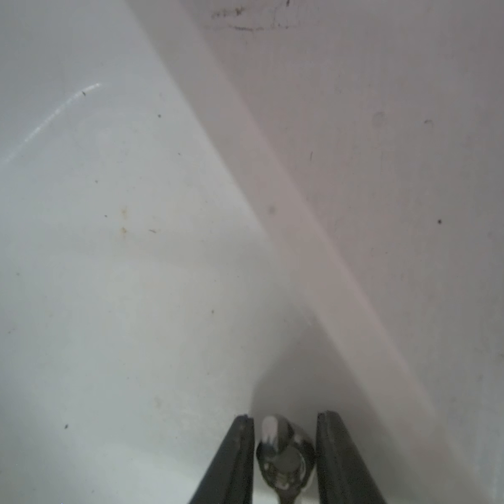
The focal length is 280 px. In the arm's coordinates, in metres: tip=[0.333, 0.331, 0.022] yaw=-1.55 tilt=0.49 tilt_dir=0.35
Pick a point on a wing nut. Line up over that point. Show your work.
Wing nut: pixel (283, 456)
Where the gripper would land: (268, 421)
Gap right in the picture ~ 0.006 m
Gap up in the picture ~ -0.004 m
Picture right, in the arm's axes = (cos(yaw), sin(yaw)) = (cos(-1.55), sin(-1.55)) = (0.021, -1.000)
Picture up, in the arm's axes = (-sin(yaw), cos(yaw)) = (1.000, 0.021)
Move = gap right * picture right + gap up * picture up = 0.006 * (0.021, -1.000) + (-0.004) * (1.000, 0.021) = (-0.004, -0.006) m
Goal = tip + move = (0.333, 0.331) + (-0.004, -0.006) = (0.329, 0.325) m
Length of the move = sqrt((-0.004)**2 + (-0.006)**2) = 0.007 m
Lined up to begin with (within 0.02 m)? 0.007 < 0.02, so yes
